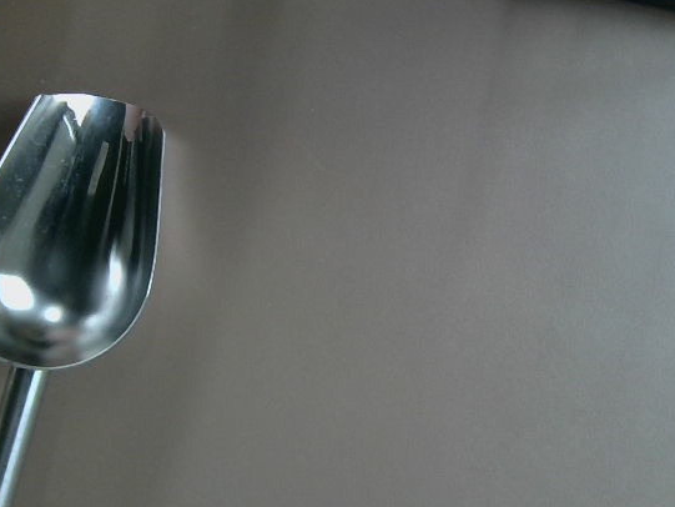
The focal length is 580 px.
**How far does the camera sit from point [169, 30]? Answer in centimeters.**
That's 32.3 centimeters.

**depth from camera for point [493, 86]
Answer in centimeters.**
About 33.6 centimeters.

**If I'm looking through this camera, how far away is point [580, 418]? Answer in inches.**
Depth: 13.6 inches.

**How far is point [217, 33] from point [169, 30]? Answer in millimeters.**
I get 27 millimeters.

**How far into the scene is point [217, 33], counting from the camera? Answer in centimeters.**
32.5 centimeters, roughly.

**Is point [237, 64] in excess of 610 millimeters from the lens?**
Nope

